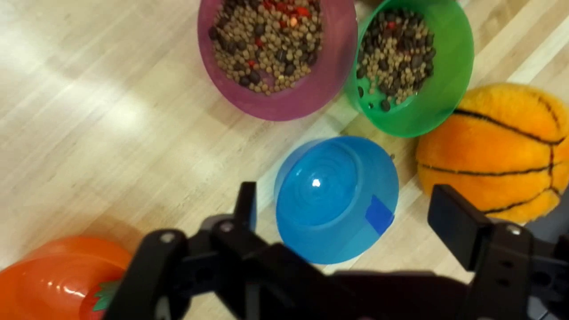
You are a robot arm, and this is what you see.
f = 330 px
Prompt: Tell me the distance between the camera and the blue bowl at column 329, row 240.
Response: 32.3 cm

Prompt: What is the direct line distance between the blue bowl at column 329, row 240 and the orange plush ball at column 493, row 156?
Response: 16.4 cm

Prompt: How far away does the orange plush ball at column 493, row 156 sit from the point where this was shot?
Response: 27.9 cm

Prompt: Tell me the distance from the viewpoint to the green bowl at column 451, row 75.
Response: 29.7 cm

